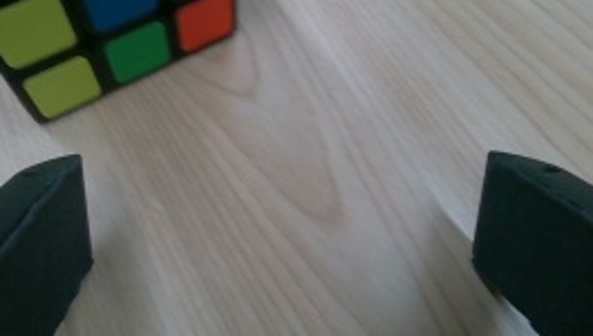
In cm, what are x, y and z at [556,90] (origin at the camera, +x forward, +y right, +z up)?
(13.0, 6.5, 2.0)

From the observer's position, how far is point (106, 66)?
4.27 inches

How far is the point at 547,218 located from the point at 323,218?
0.045 m

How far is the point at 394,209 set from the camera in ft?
0.365

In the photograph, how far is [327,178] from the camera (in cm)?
11.3

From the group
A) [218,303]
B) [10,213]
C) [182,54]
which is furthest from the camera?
[182,54]

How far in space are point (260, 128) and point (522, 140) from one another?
0.062 metres

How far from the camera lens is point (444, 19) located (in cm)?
13.7

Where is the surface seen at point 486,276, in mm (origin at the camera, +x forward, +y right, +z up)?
(102, 37, -21)

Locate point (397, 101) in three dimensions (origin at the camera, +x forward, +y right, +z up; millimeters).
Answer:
(124, 24, 16)

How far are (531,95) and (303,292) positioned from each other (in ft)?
0.252

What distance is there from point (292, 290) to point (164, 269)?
0.027 metres

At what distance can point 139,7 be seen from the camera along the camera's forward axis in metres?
0.101

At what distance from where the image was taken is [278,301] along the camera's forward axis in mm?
100

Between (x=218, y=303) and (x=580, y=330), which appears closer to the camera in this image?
(x=580, y=330)

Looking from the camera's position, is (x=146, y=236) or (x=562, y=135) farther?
(x=562, y=135)

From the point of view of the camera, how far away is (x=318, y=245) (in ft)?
0.347

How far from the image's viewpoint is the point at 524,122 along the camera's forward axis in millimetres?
124

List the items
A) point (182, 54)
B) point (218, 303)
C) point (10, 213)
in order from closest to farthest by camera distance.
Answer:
point (10, 213) < point (218, 303) < point (182, 54)

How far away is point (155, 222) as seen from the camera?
104 mm

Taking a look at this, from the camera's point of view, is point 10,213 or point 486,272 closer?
point 10,213

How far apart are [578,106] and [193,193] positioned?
97 mm
